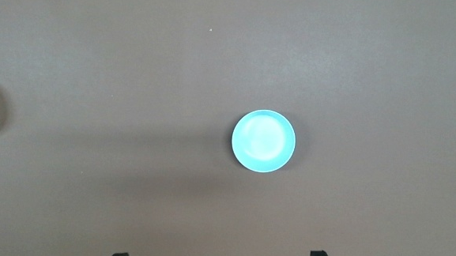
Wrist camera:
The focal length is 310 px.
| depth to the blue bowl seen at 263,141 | 62.1 cm |
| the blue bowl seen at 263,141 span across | 12.8 cm |
